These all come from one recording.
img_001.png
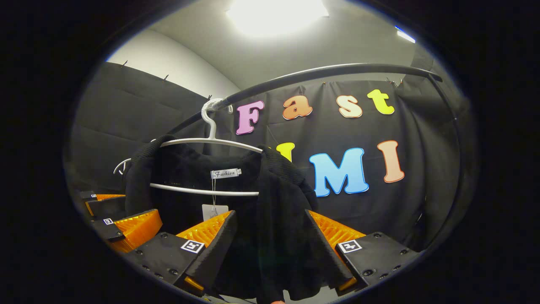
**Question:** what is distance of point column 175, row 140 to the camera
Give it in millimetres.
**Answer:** 188

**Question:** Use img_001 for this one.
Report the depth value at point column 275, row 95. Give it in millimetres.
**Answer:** 1089

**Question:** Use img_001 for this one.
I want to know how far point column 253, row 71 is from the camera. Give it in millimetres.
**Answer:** 2057

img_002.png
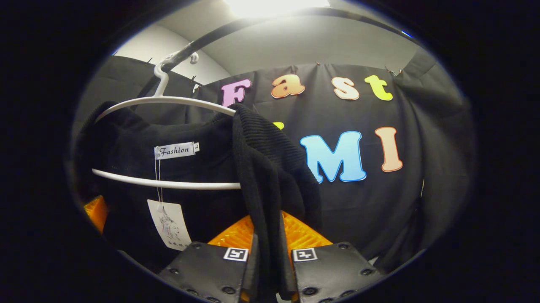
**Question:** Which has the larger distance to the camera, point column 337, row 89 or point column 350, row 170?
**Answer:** point column 337, row 89

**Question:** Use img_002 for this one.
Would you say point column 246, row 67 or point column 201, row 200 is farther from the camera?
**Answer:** point column 246, row 67

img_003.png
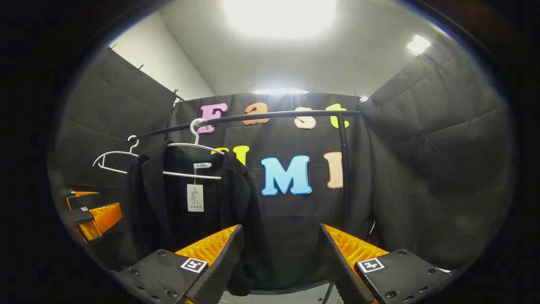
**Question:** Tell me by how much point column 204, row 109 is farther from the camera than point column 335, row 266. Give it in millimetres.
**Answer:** 1210

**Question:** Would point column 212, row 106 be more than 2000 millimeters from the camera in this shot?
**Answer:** No

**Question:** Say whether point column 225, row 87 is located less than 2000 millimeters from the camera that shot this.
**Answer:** No

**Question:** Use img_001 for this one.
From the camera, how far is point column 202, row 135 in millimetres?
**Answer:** 1118

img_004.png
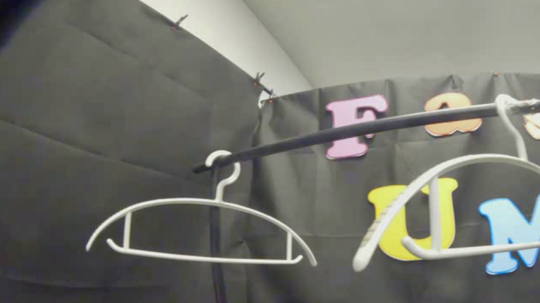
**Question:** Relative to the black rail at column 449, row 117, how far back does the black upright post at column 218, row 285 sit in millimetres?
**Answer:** 147

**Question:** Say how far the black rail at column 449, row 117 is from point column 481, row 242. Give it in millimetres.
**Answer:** 648

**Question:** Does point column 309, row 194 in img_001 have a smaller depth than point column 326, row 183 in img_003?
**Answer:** Yes

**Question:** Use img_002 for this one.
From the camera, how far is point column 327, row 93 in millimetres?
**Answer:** 727

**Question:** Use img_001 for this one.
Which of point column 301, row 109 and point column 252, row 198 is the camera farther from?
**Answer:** point column 301, row 109

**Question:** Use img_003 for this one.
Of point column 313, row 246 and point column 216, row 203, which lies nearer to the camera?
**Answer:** point column 216, row 203

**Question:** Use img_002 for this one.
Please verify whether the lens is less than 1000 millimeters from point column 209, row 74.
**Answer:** No

